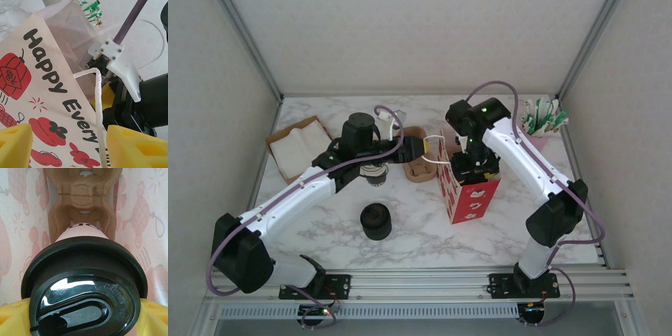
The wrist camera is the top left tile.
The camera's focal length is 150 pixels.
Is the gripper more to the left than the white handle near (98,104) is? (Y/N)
Y.

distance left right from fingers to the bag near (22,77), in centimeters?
5.2 cm left.

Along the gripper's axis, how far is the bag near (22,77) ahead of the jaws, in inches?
3.1 in.

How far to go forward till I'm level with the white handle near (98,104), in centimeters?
3.6 cm.

